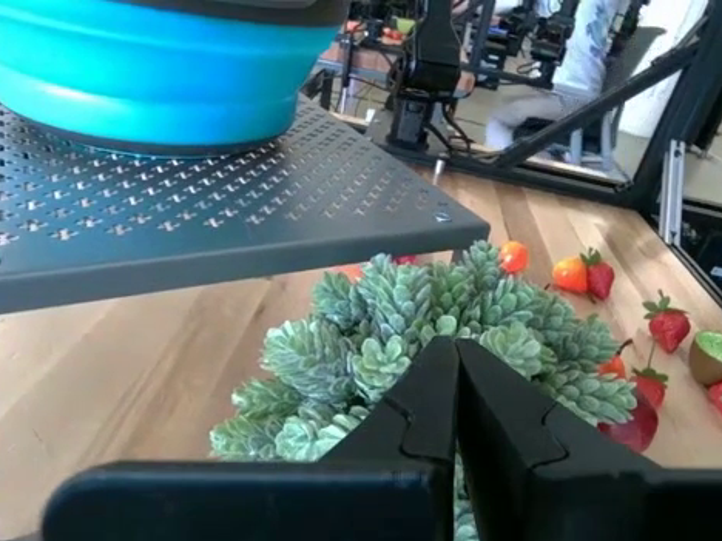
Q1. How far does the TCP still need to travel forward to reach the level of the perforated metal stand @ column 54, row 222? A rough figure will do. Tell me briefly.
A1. Still 0.08m.

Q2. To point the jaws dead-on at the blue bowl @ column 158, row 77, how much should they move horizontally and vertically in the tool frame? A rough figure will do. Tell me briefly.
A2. It's 0.11m to the left and 0.07m up.

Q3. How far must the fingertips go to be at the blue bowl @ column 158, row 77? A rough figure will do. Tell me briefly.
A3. Looks like 0.18m.

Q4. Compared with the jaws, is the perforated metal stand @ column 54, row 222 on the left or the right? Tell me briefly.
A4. I'd say left.

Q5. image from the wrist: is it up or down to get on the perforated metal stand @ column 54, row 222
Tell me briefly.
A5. Direction: up.

